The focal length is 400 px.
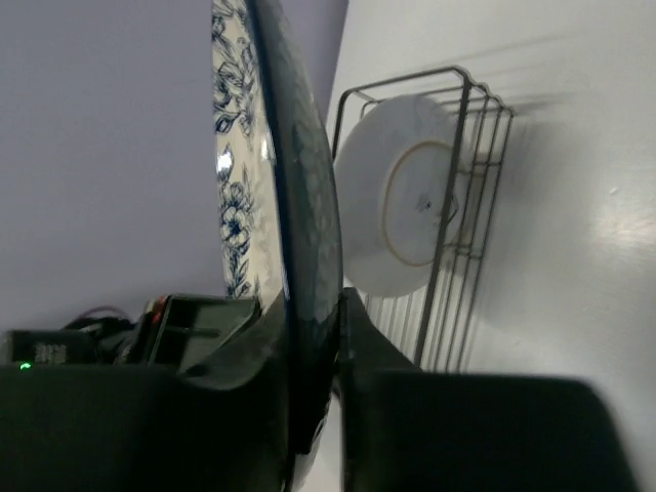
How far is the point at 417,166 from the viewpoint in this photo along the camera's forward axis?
0.38 metres

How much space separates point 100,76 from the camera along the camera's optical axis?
0.70 metres

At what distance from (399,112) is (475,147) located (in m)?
0.17

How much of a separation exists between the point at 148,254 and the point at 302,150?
2.599 ft

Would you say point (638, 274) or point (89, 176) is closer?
point (638, 274)

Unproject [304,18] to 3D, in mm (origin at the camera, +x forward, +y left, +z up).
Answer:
(853, 69, 479)

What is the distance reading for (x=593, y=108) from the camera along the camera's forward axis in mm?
378

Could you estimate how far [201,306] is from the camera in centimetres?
27.6

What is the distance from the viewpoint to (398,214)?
383 mm

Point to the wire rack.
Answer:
(463, 154)

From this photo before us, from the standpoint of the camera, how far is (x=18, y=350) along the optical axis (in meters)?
0.28

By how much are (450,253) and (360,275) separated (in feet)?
0.55

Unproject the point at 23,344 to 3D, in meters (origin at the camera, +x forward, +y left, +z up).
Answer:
(0.284, 0.224, -0.073)

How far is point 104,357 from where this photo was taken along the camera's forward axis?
324 mm

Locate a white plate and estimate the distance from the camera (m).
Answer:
(405, 195), 0.382 m

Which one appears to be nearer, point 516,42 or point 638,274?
point 638,274

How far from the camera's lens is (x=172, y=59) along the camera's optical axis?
2.466ft

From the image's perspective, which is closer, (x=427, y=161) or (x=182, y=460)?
(x=182, y=460)

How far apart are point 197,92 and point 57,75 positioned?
0.747ft
